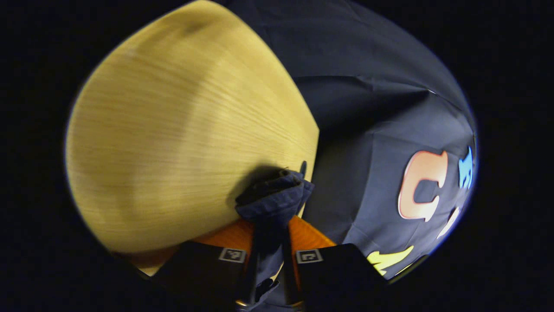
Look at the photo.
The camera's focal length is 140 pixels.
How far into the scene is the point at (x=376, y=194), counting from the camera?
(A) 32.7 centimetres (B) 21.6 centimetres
(A) 32.7 centimetres

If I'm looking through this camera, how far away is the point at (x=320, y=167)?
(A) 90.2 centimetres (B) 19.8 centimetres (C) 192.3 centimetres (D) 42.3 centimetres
(D) 42.3 centimetres

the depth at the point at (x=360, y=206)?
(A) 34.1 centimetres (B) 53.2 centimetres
(A) 34.1 centimetres

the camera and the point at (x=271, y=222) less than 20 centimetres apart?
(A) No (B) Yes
(B) Yes

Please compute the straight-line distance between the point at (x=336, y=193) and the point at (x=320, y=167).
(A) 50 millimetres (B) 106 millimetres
(B) 106 millimetres

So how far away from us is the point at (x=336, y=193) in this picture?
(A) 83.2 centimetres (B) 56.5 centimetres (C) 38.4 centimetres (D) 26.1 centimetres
(C) 38.4 centimetres

